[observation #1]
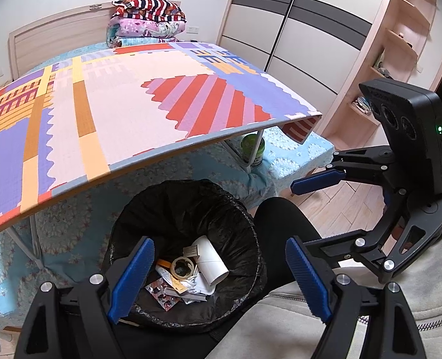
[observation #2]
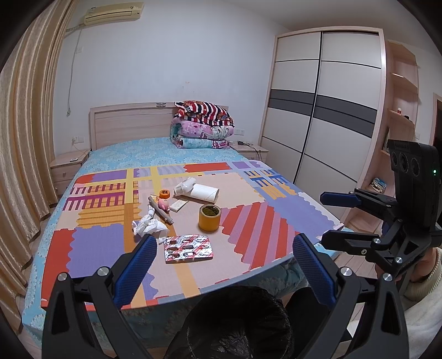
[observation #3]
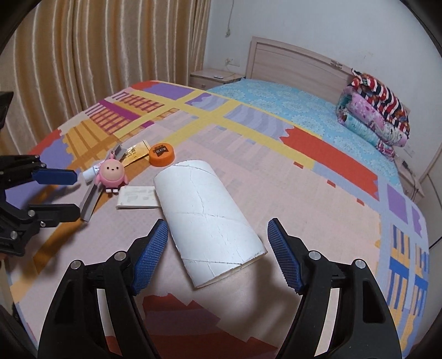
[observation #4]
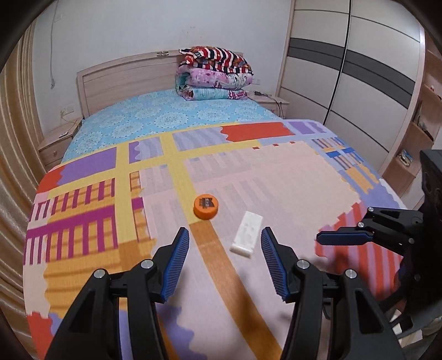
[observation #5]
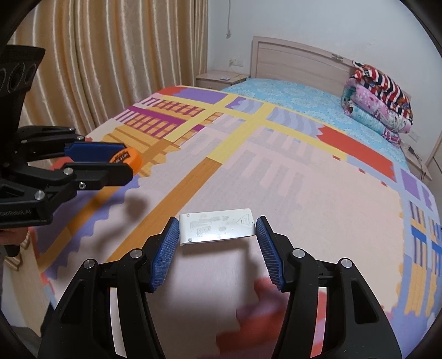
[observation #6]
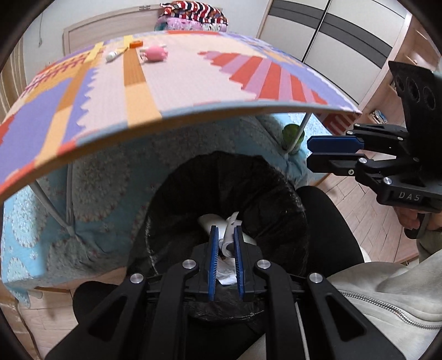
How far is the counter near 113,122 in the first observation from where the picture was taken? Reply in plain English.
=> Maybe 22.6 cm.
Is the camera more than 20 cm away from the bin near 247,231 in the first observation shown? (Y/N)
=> Y.
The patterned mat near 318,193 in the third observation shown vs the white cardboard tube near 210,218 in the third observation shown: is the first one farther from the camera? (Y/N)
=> Y.
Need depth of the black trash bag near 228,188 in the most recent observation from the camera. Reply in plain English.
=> 28.0 cm, roughly.
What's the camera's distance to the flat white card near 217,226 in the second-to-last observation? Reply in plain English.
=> 11.9 cm, roughly.
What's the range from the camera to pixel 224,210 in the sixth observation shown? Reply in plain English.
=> About 32.3 cm from the camera.
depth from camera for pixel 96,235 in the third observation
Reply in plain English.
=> Depth: 12.0 cm.
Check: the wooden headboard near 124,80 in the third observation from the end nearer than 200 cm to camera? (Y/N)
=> Y.
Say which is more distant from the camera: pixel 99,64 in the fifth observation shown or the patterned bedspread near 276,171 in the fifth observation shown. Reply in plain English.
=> The more distant is pixel 99,64 in the fifth observation shown.
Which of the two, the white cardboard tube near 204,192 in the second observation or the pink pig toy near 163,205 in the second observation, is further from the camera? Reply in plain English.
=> The white cardboard tube is more distant.
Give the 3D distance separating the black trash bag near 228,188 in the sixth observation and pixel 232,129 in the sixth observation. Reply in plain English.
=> Roughly 30.0 cm in a straight line.
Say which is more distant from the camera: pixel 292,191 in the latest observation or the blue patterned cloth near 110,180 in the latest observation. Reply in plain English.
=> Probably the blue patterned cloth near 110,180 in the latest observation.
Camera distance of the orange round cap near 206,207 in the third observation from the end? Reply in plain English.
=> It's roughly 19.3 cm from the lens.
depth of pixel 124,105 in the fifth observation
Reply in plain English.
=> Somewhere near 115.4 cm.
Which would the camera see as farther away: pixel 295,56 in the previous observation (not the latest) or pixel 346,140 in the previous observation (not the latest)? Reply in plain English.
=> Probably pixel 295,56 in the previous observation (not the latest).
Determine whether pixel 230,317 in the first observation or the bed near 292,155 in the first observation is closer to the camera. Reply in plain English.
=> The nearer one is pixel 230,317 in the first observation.
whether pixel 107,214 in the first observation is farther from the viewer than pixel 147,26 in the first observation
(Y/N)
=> N.
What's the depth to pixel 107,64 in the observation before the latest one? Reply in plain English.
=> It's roughly 82.9 cm from the lens.
